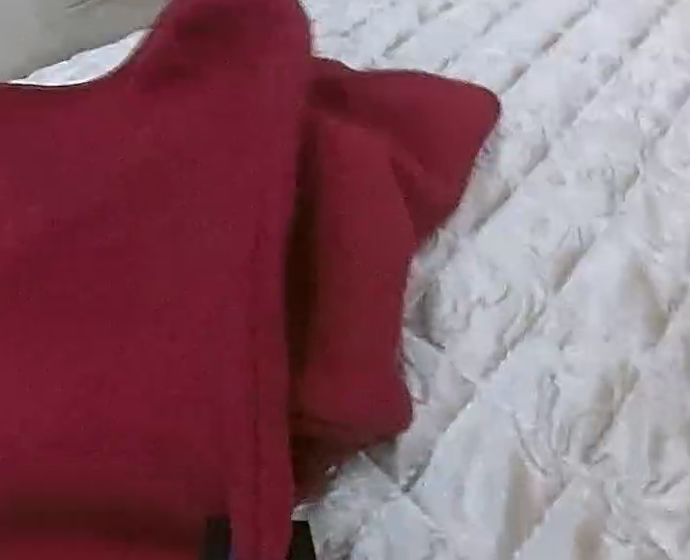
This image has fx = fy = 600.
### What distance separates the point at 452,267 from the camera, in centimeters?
18.0

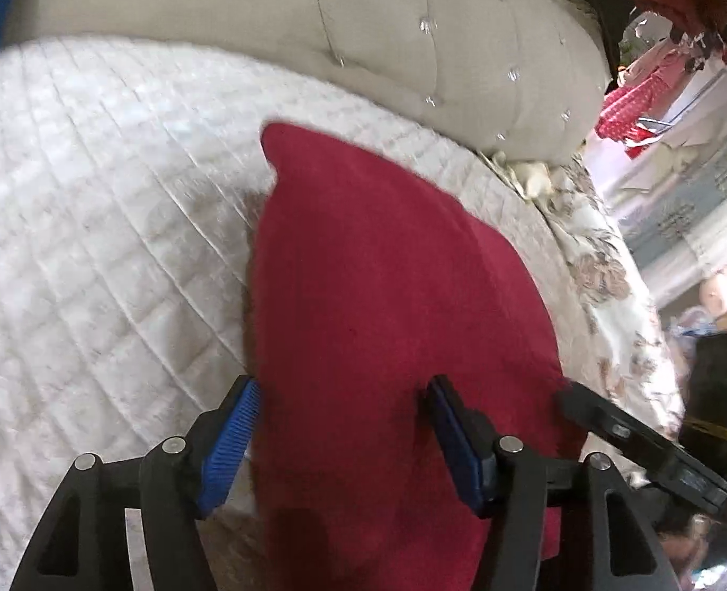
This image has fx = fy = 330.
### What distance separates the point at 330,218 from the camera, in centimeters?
14.9

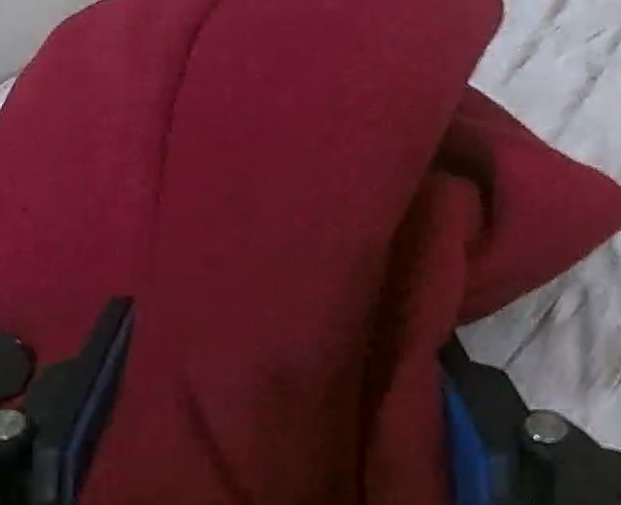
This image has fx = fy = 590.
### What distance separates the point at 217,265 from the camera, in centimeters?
11.2

